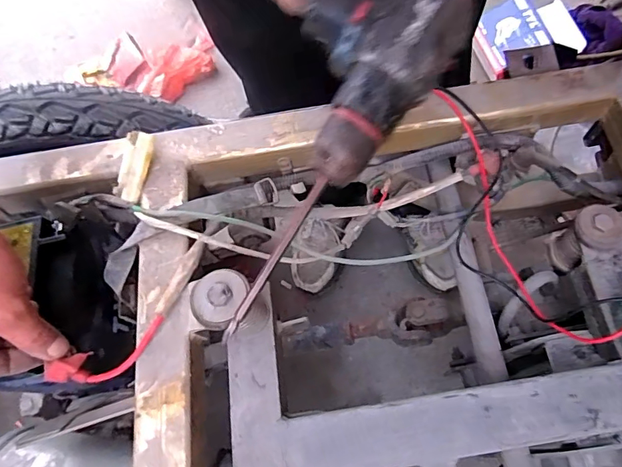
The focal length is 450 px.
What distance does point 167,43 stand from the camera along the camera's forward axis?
120.1 cm

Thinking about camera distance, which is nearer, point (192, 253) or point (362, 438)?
point (362, 438)

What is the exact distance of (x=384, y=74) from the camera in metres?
0.28

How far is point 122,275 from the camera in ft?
1.32

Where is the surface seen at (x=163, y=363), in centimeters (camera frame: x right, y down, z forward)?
(-10.7, 9.8, 34.6)

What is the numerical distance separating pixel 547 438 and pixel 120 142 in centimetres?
43.7

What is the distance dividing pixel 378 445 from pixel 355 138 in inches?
9.03

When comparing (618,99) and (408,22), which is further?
(618,99)

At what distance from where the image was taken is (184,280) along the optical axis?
1.190 ft

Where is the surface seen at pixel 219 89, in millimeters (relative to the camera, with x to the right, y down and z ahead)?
(-208, -336, 1103)

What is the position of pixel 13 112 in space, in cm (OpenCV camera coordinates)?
(-31.6, -12.9, 53.5)

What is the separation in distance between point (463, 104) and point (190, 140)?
24.8cm

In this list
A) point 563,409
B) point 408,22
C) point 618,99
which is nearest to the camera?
point 408,22

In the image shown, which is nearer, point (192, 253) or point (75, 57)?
point (192, 253)

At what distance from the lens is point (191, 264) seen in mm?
372

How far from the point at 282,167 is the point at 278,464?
257 mm

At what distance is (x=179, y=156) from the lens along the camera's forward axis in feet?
1.37

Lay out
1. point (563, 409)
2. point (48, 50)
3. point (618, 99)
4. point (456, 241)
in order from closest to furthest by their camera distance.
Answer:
point (563, 409), point (618, 99), point (456, 241), point (48, 50)

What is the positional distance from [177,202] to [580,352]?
37.8 centimetres

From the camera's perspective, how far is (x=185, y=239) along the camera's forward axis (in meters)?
0.39

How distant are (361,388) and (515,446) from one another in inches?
17.74

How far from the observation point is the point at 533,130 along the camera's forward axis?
420mm

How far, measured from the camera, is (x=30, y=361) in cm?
34.8
